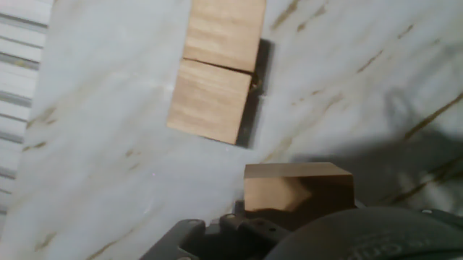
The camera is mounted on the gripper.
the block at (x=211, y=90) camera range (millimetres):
271
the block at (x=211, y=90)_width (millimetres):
59
